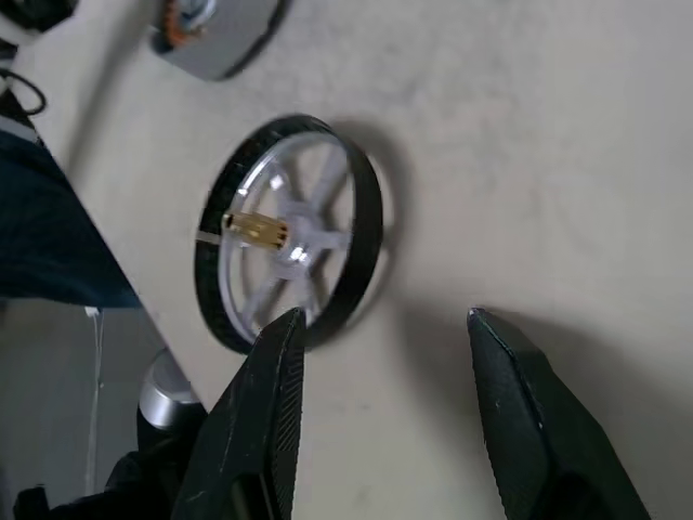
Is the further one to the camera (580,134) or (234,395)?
(580,134)

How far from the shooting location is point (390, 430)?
0.111m

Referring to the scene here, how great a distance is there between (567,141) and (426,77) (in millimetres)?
51

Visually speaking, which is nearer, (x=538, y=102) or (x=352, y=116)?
(x=538, y=102)

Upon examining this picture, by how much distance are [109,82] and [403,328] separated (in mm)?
350

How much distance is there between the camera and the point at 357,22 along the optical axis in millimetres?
161

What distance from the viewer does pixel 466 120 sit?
121mm

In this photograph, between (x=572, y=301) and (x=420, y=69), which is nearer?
(x=572, y=301)

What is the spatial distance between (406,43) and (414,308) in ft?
0.293

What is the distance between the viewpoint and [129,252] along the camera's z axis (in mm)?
251

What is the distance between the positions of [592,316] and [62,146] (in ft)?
1.503

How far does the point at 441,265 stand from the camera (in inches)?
4.51

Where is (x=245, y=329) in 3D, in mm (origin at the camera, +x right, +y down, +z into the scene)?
(-35, 25, 152)

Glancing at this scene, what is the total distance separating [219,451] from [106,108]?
36.0 cm

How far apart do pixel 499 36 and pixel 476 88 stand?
16 millimetres

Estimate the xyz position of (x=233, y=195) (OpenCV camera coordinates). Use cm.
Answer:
(-4.4, -2.6, 17.2)

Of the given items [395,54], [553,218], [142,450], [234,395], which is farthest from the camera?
[142,450]

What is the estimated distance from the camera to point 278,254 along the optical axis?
0.148 m

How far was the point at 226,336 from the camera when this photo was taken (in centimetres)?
14.8

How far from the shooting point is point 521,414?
0.070 m

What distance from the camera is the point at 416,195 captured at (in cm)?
12.5

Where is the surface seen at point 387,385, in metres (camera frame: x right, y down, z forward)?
(0.012, 0.034, 0.115)

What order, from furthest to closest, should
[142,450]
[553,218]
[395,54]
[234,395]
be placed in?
[142,450] > [395,54] > [553,218] > [234,395]
